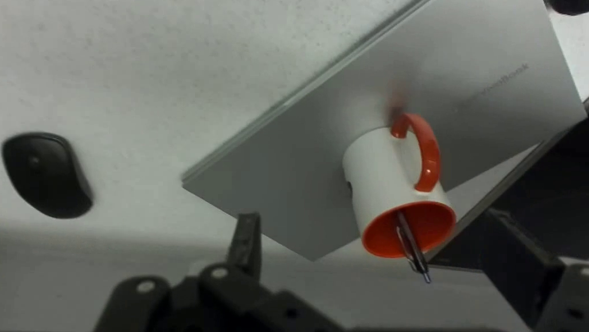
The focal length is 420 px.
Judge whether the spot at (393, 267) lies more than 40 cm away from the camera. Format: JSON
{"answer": true}

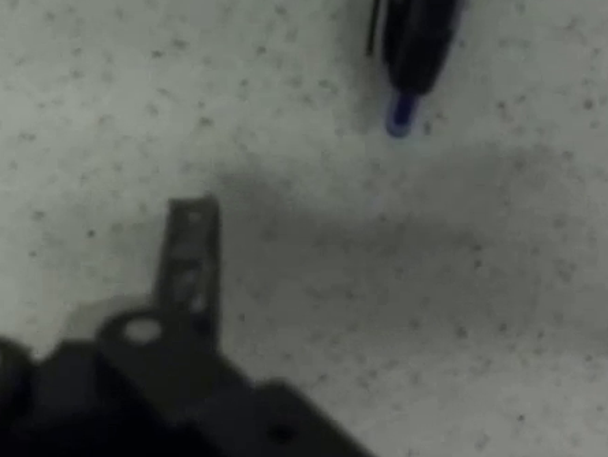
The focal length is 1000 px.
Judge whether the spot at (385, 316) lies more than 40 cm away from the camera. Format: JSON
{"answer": false}

